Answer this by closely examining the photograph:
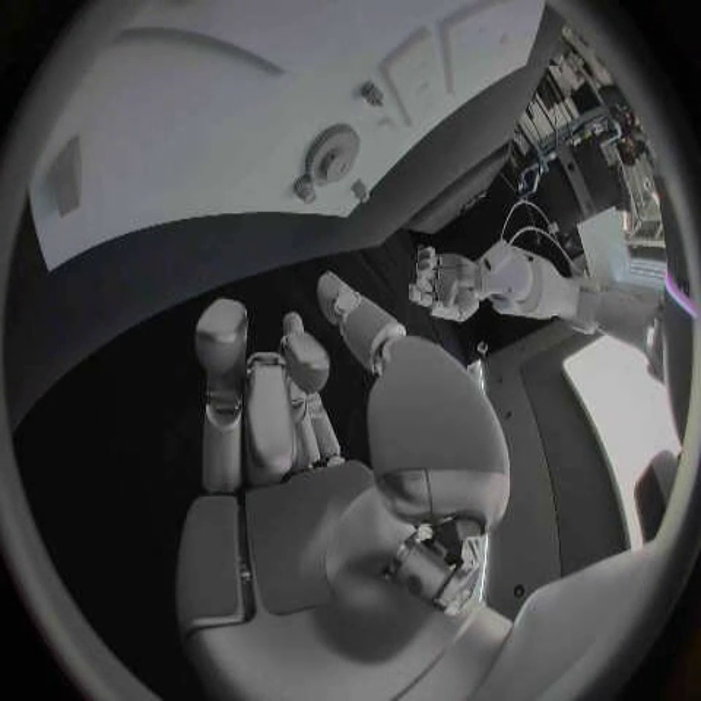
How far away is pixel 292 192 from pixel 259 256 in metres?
0.12

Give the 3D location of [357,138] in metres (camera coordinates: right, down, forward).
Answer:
(0.014, -0.173, 0.156)

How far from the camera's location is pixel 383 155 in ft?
0.73

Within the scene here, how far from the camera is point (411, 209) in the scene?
0.60m

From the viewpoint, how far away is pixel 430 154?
29.1 centimetres

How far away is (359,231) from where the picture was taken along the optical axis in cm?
49.8

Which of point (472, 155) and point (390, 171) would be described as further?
point (472, 155)

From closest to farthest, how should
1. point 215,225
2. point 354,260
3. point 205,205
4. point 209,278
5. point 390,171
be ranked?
point 205,205, point 215,225, point 209,278, point 390,171, point 354,260

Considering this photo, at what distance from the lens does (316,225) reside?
1.037ft

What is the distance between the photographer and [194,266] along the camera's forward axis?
0.18 m

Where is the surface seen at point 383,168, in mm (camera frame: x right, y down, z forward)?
(62, -229, 256)

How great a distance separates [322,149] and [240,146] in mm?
76

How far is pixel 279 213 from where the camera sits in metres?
0.22

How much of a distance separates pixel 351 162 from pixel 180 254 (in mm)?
194

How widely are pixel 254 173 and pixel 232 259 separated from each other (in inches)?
4.80

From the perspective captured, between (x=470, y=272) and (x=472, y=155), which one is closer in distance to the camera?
(x=470, y=272)

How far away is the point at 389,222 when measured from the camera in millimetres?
597

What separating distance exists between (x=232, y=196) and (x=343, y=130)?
114mm

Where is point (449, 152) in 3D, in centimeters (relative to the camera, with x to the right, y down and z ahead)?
(23.4, -35.3, 31.7)

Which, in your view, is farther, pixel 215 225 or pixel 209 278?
pixel 209 278

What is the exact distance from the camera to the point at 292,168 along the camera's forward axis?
16.0cm

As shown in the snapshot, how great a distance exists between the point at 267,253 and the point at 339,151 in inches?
7.12

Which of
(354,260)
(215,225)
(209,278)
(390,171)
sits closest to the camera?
(215,225)
